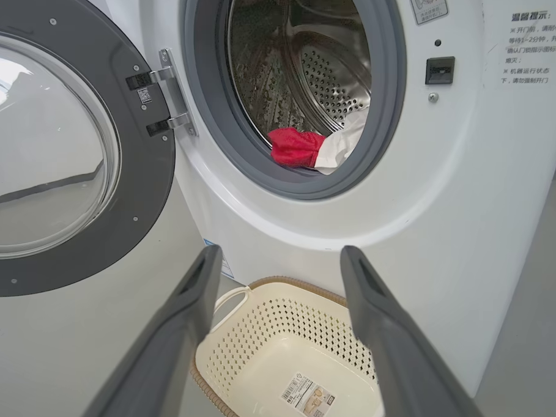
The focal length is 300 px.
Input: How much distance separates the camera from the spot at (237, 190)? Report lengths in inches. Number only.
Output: 21.6
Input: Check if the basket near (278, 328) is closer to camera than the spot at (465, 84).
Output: no
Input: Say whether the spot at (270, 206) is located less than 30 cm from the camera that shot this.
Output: no
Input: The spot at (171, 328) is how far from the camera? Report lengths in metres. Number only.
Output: 0.070
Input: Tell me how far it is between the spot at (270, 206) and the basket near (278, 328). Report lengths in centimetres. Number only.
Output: 25.7
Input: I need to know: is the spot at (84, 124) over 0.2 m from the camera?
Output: yes
